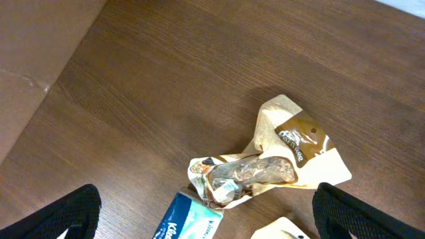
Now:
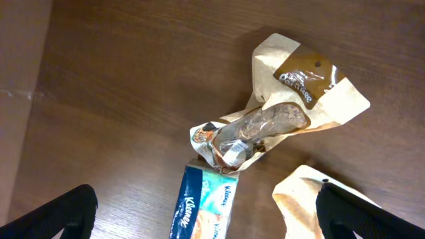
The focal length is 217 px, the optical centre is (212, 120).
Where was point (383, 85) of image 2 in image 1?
[365, 162]
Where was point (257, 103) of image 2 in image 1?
[254, 150]
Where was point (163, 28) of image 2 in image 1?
[187, 63]
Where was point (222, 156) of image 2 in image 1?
[213, 191]
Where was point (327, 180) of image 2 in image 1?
[302, 237]
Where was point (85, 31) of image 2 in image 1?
[118, 47]
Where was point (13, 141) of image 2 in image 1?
[15, 125]
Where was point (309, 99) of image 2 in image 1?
[301, 158]
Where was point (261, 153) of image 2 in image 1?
[249, 197]
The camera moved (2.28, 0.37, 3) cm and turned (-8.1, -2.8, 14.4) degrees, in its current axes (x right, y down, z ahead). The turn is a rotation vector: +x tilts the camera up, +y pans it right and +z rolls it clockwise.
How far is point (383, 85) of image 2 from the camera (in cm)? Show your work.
Match in image 1: (365, 162)
Lens distortion: small
Corrected for the turn = (365, 162) rotated by (8.1, 2.8, -14.4) degrees = (383, 90)
Disparity in y = 90 - 85 = 5 px, too small to triangulate
Depth by eye ≈ 29.4 cm
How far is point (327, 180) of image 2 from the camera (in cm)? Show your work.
Match in image 1: (302, 237)
Lens distortion: small
Corrected for the turn = (302, 237) rotated by (8.1, 2.8, -14.4) degrees = (331, 177)
Disparity in x = 331 - 327 = 4 px, too small to triangulate
Depth by eye ≈ 28.5 cm
